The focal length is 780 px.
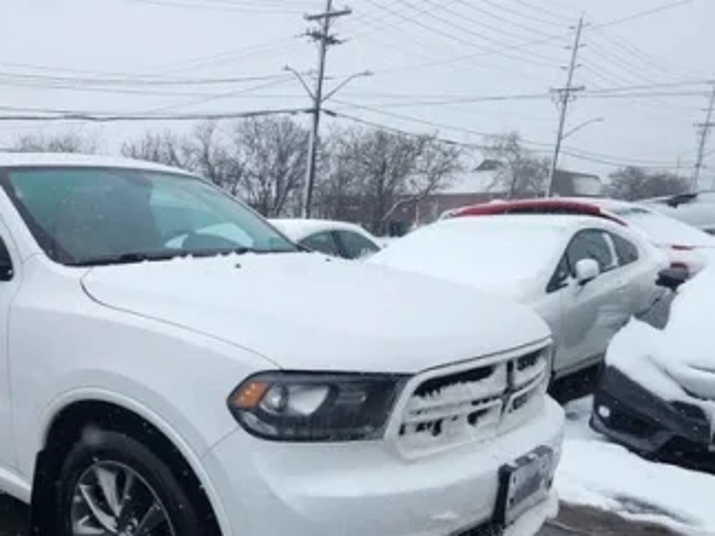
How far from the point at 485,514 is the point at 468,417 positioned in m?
0.33

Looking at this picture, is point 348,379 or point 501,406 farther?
point 501,406

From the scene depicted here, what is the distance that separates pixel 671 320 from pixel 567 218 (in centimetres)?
233

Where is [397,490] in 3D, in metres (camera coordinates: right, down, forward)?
(0.11, 0.67, 2.38)

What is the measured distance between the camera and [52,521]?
286cm

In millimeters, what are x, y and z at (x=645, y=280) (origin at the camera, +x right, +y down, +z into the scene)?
(2606, 208, 8585)

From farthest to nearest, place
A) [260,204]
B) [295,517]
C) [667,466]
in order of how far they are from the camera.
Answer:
[260,204] → [667,466] → [295,517]

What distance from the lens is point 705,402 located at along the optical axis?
195 inches

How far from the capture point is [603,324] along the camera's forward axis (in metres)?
7.73

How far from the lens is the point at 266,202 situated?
48.3m

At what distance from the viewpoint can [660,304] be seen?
6.18m

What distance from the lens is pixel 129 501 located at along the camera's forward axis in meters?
2.58

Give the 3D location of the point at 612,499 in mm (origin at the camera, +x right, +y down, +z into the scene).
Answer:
(1337, 1300, 4658)

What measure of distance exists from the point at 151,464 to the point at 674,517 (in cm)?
311

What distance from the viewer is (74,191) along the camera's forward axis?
3.47 m

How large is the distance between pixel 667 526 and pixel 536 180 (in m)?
66.9

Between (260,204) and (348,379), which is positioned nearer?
(348,379)

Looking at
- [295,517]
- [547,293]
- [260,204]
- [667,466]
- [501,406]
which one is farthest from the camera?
[260,204]

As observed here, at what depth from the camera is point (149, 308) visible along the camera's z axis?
8.55 ft

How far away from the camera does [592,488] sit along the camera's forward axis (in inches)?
188

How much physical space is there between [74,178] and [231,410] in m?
1.79

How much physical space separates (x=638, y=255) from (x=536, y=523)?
595 cm
